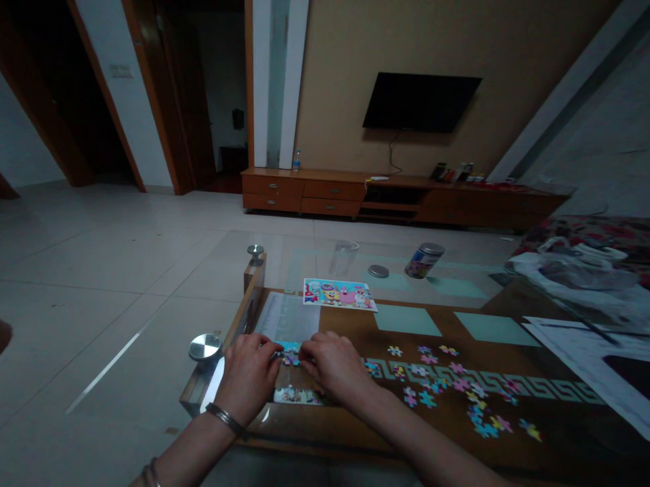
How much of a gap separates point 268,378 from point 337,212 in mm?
1660

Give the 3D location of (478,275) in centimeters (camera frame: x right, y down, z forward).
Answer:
(88.5, 25.3, 145.4)

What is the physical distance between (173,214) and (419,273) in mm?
1858

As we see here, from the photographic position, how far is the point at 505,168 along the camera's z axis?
200.5 cm

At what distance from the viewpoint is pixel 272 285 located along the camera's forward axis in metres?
0.90

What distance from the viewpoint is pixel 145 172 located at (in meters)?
1.72

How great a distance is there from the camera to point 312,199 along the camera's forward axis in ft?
5.53

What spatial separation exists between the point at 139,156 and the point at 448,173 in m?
2.75

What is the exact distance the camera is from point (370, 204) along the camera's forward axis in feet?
5.81

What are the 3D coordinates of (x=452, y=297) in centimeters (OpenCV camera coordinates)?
(34.4, 19.8, 67.2)

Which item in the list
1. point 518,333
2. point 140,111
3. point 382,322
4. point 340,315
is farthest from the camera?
point 140,111

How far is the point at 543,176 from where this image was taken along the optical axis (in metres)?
2.03

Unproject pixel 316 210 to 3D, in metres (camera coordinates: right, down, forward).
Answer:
(-0.085, -0.367, 1.766)

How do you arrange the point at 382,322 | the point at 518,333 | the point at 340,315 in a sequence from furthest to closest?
the point at 340,315
the point at 518,333
the point at 382,322

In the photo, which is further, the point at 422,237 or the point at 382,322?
the point at 422,237

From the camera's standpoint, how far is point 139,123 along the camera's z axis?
1.46 metres

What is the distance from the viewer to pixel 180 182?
6.223ft

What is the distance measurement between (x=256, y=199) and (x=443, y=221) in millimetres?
1552

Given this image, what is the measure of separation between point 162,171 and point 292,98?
4.691 feet

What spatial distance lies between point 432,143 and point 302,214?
124.9 cm

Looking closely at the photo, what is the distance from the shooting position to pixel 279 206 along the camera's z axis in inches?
65.92

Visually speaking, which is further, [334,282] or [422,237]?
[422,237]
